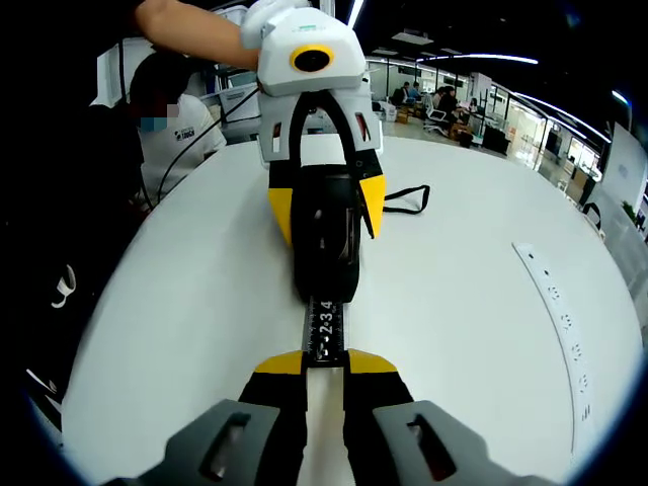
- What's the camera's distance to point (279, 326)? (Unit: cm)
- ~14.8 centimeters.
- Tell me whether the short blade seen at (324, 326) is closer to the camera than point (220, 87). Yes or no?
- Yes.
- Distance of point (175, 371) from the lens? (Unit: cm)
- ~11.3 centimeters.
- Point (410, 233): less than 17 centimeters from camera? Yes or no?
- No.
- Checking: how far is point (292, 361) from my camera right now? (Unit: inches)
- ~3.6 inches.
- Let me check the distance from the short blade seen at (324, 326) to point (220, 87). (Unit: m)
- ~3.146 meters.
